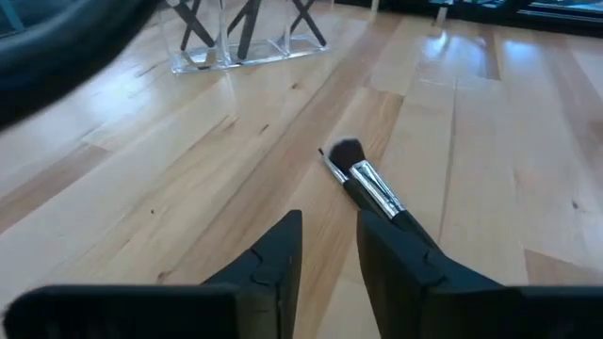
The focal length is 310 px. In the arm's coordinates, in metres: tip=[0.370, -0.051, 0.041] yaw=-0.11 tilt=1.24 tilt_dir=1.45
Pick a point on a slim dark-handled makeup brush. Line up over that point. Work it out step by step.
Slim dark-handled makeup brush: at (359, 194)
Where the gripper would land: (324, 298)
Gap right in the picture ≈ 0.024 m
Gap up in the picture ≈ 0.060 m
Picture right, in the arm's axes = (cos(yaw), sin(yaw)) = (cos(-0.11), sin(-0.11)) = (0.994, -0.110)
Picture up, in the arm's axes = (-sin(yaw), cos(yaw)) = (0.110, 0.994)
Move = gap right × picture right + gap up × picture up = 0.024 × (0.994, -0.110) + 0.060 × (0.110, 0.994) = (0.030, 0.057) m
Target = tip + move = (0.370, -0.051) + (0.030, 0.057) = (0.400, 0.006) m
Distance to move = √(0.030² + 0.057²) = 0.064 m
Lined up before the move (within 0.02 m)? 0.064 ≥ 0.02, so no
